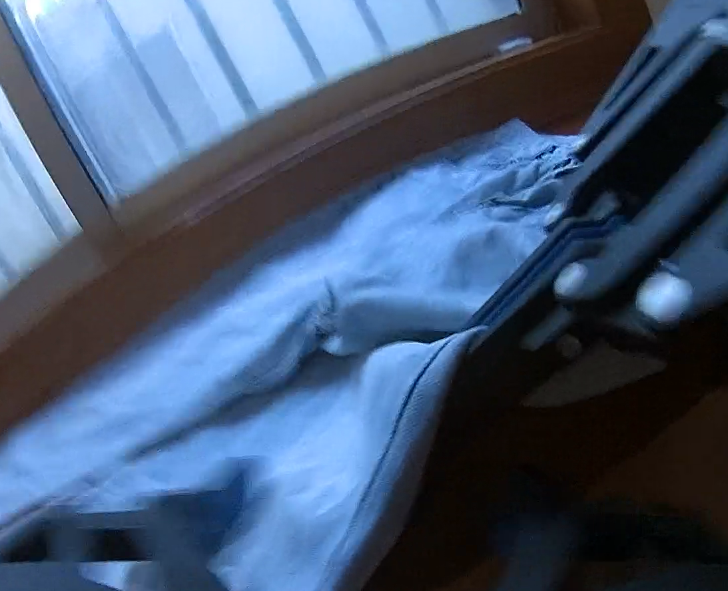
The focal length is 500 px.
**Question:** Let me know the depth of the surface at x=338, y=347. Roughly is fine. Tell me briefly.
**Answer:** Estimated at 28 cm.

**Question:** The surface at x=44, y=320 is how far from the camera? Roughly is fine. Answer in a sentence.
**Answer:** I'd say 46 cm.

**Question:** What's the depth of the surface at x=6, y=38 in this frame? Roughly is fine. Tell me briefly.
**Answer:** Looks like 44 cm.

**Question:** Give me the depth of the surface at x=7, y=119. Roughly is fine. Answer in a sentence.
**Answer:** The depth is 50 cm.

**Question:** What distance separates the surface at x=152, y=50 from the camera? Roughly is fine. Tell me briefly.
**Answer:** 53 cm or so.

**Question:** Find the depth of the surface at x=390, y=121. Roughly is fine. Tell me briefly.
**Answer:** Somewhere near 50 cm.

